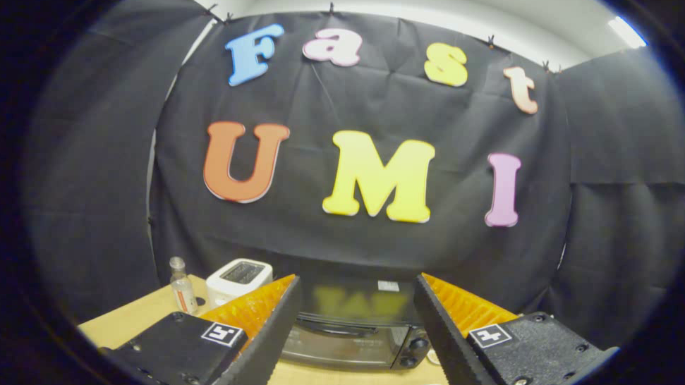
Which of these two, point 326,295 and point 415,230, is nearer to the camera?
point 326,295

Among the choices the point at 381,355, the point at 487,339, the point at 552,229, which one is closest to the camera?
the point at 487,339

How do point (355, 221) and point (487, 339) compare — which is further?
point (355, 221)

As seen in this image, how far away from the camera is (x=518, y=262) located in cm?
63.9

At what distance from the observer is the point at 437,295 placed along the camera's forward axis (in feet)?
0.35

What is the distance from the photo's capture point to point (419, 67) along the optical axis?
68.6 cm

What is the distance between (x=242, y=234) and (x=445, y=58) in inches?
41.79

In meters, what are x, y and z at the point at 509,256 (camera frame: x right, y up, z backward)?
(0.614, -0.279, -0.643)

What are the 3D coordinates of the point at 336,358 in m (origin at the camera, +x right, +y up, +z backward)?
(-0.024, -0.402, -0.351)

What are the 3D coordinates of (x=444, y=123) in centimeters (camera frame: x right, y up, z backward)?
(34.5, 27.4, -68.7)

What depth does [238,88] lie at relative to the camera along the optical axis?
69.1 cm

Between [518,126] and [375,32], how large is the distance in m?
0.73

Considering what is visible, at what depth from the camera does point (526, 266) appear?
0.64 meters

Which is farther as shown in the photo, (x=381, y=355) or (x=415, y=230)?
(x=415, y=230)

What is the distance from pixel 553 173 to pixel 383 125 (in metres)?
0.78

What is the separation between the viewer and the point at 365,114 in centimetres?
68.9

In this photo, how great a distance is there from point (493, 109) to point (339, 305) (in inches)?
35.47

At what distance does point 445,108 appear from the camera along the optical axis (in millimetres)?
685

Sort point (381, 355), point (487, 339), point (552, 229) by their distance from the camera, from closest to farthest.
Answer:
point (487, 339), point (381, 355), point (552, 229)

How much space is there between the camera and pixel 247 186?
686 mm

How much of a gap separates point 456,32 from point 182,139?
1288mm

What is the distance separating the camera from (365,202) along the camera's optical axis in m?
0.68

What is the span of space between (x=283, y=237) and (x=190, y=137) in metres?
0.55
